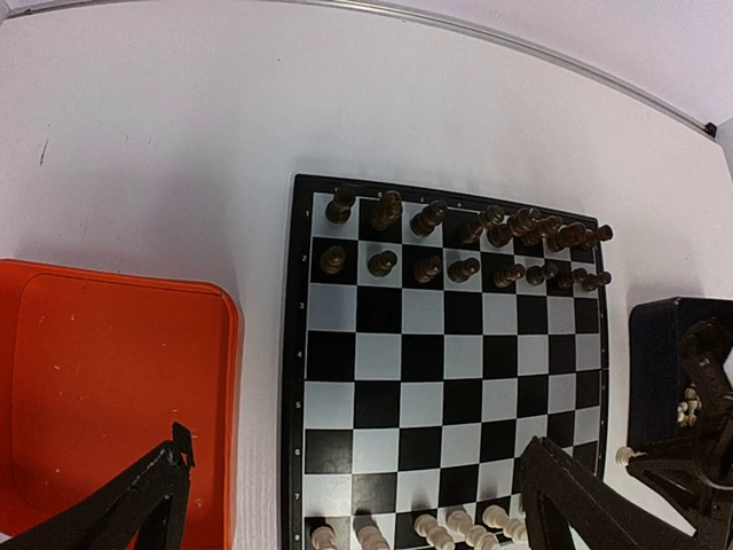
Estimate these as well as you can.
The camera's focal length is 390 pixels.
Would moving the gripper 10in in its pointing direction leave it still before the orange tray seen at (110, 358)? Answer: no
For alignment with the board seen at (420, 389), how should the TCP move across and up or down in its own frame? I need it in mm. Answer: Move the gripper 45mm to the right and 96mm down.
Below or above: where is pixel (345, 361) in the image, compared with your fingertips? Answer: In the image, pixel (345, 361) is above the fingertips.
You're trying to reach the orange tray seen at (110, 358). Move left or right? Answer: Should be left.
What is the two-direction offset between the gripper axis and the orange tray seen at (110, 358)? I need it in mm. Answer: Move 171mm to the left and 68mm down.
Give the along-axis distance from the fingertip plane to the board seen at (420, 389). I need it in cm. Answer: Approximately 13.4cm.
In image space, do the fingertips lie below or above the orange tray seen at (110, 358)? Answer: In the image, the fingertips are below the orange tray seen at (110, 358).
